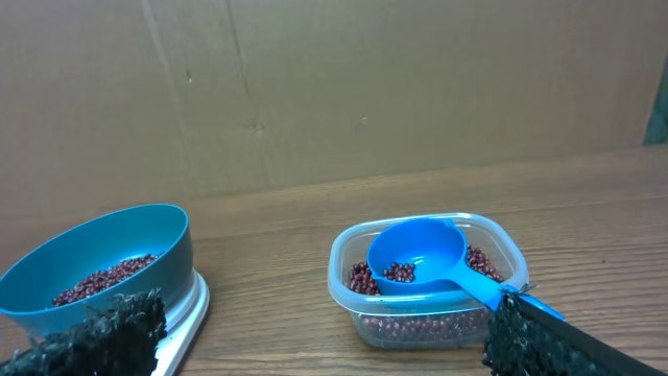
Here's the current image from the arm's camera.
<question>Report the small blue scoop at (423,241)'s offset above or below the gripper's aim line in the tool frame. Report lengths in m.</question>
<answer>Shift 0.119 m down.</answer>
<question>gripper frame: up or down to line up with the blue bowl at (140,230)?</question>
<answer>It's down.</answer>
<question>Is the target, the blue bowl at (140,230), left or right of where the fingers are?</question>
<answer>From what I can see, left.</answer>
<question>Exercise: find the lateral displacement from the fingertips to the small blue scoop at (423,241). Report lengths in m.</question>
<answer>It's 0.090 m right.</answer>
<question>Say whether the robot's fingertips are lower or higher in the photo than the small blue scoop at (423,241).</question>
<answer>In the photo, the robot's fingertips appear lower than the small blue scoop at (423,241).</answer>
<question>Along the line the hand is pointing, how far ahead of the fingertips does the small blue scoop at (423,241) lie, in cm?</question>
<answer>Around 21.3 cm to go.</answer>
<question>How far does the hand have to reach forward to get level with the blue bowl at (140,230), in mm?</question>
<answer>Something like 271 mm.</answer>
